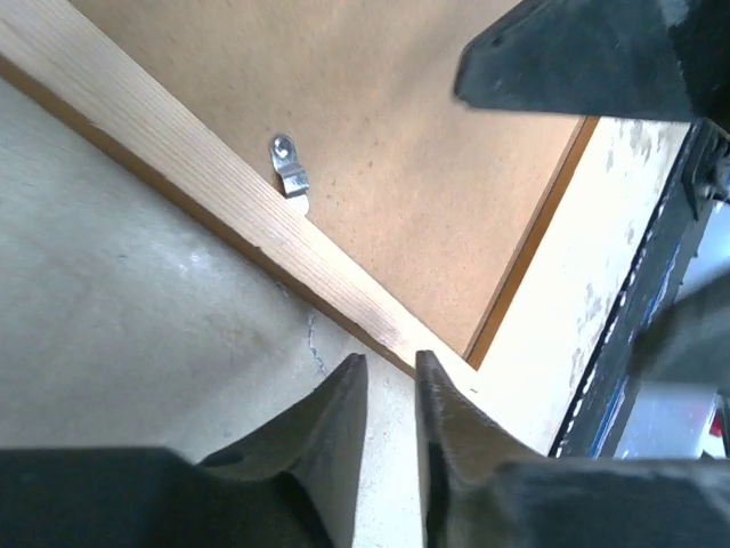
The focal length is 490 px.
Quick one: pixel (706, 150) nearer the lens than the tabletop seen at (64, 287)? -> No
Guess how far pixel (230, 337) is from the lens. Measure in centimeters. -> 14.7 cm, roughly.
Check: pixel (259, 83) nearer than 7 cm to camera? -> No
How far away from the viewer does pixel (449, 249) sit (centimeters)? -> 20.6 cm or so.
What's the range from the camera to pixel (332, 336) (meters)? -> It's 0.173 m away.
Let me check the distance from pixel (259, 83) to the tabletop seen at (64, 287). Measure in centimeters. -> Looks like 6.7 cm.
